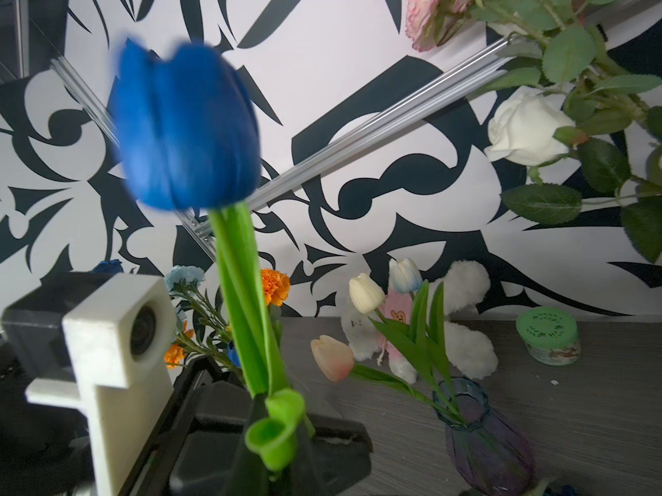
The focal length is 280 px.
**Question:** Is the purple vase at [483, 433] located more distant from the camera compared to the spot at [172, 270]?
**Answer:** No.

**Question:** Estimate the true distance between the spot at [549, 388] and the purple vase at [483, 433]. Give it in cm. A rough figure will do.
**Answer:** 19 cm.

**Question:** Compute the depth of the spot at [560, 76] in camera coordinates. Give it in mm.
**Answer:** 246 mm.

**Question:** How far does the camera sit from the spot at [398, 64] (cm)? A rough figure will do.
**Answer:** 40 cm.

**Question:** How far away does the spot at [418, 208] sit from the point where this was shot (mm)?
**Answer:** 531 mm.

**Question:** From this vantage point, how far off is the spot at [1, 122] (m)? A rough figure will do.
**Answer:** 0.52 m.

